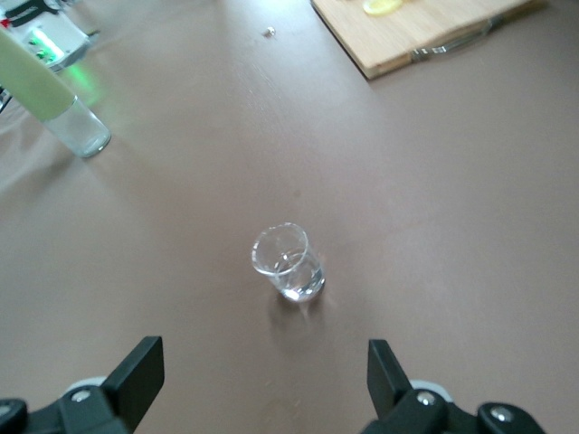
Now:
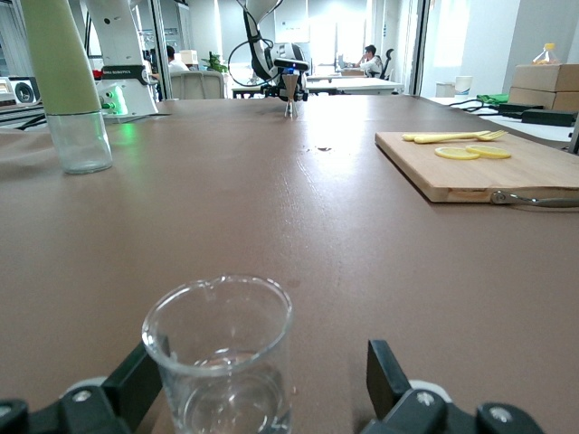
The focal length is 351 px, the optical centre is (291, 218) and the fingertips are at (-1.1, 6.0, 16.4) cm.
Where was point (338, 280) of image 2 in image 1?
[323, 182]
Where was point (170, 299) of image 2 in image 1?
[256, 246]
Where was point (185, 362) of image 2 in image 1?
[272, 267]
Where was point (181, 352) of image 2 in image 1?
[268, 263]
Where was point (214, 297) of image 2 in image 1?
[270, 237]
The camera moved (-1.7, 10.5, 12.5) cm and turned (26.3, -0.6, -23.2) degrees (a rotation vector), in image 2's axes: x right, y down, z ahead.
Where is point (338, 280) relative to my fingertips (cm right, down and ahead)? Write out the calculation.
Same point in image 1: (323, 182)
Lens distortion: small
With the camera's turn undone = (323, 182) rotated by (-26.3, 0.6, 23.2) degrees = (307, 362)
Disparity in y = 362 - 280 = 82 px
Pixels from centre = 362 - 218 = 144 px
Depth = (focal length * move down - pixels from centre * move ahead) / disparity = (351 * 10.5 - 144 * 12.5) / 82 = (3685.5 - 1800) / 82 = 1885.5 / 82 = 23.0 cm
Right of the camera = (x - centre x) * depth / focal length = (338 - 291) * 23.0 / 351 = 3.1 cm
Down from the camera = (y - centre y) * depth / focal length = (280 - 218) * 23.0 / 351 = 4.1 cm
From the fingertips = (right, down, depth) - fingertips = (3.1, 4.1, 23.0) - (-1.1, 6.0, 16.4) = (4.2, -1.9, 6.6) cm
Between the fingers? no
